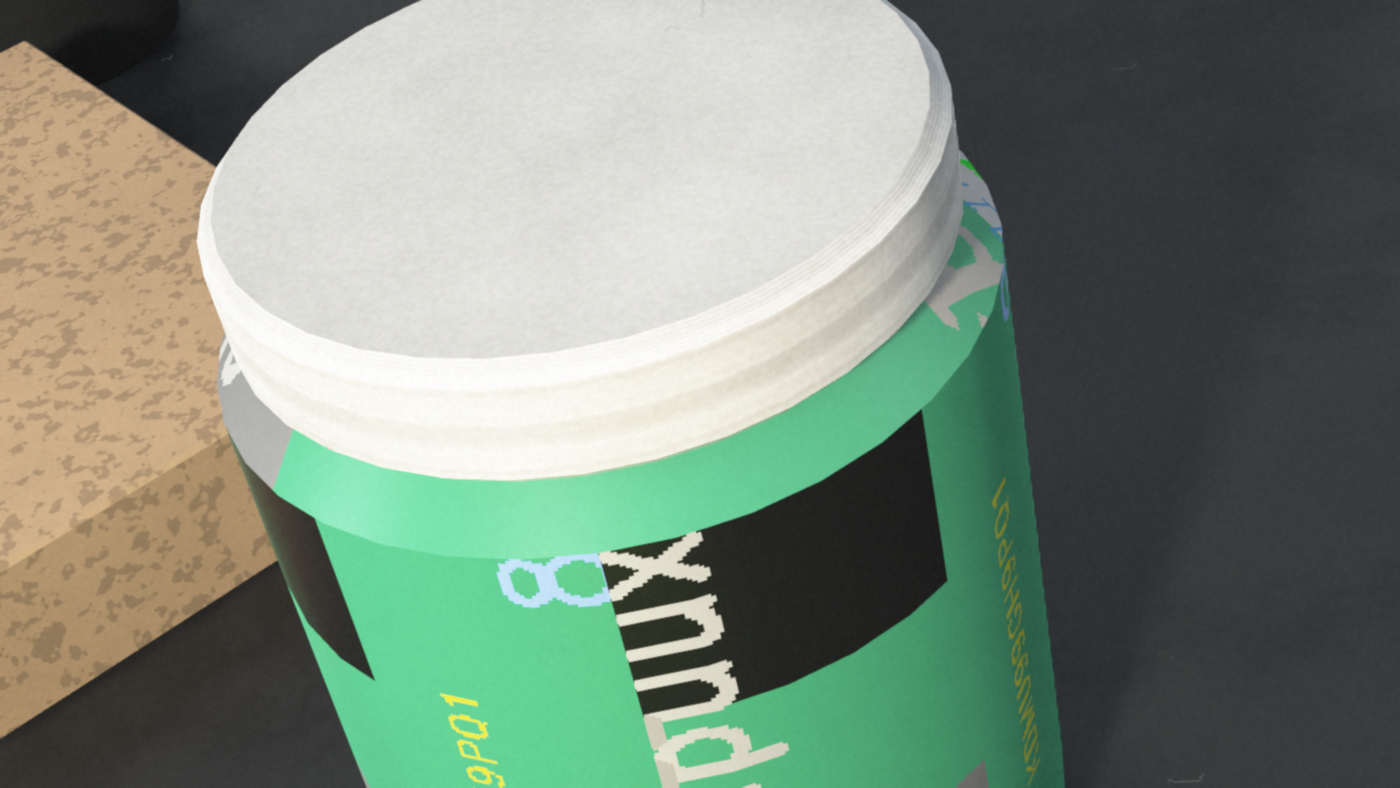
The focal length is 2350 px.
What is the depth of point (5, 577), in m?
0.335
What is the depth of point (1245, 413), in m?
0.355
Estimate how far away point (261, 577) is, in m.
0.365
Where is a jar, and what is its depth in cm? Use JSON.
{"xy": [638, 400], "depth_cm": 21.5}
